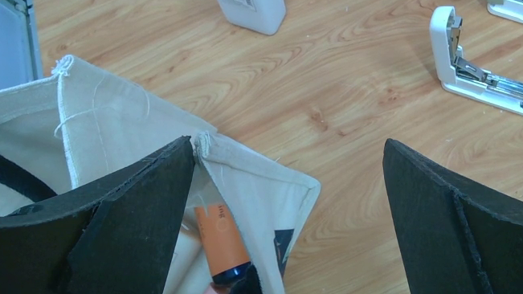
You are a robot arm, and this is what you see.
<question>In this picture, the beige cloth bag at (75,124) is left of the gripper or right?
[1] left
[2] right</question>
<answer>[1]</answer>
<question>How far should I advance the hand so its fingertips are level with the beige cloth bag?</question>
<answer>0.013 m</answer>
